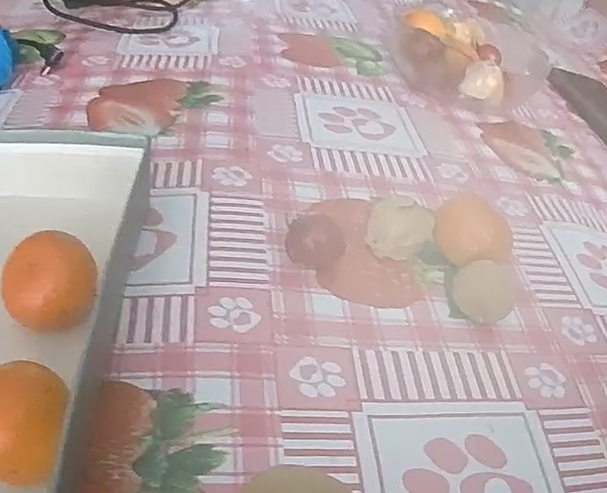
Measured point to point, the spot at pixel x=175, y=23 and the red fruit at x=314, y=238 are 29.8 cm apart.
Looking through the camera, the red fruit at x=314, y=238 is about 23.5 cm away.
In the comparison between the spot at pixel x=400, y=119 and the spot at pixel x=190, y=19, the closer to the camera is the spot at pixel x=400, y=119.
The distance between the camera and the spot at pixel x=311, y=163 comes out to 31.1 cm.
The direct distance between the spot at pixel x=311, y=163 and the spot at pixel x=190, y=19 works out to 24.3 cm.
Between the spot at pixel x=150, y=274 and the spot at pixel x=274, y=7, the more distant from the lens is the spot at pixel x=274, y=7.
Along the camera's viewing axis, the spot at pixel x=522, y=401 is 20.9 cm out.
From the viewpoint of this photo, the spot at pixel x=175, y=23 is 44.3 cm away.
